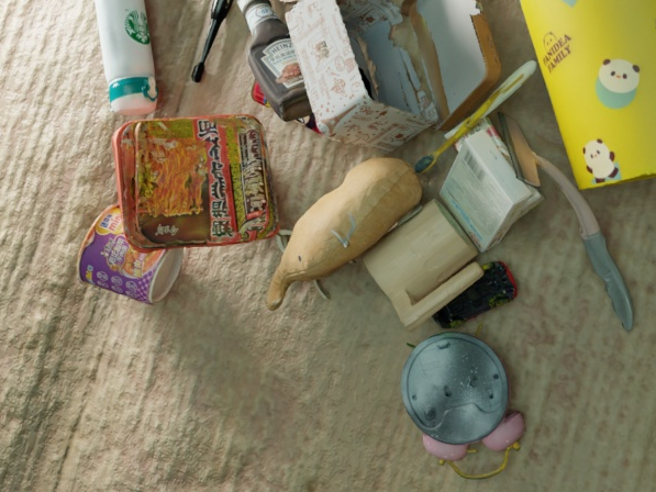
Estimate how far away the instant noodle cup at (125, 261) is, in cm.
124.9
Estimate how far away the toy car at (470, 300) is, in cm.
112.3
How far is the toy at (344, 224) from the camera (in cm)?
112.2
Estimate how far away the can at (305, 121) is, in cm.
122.5
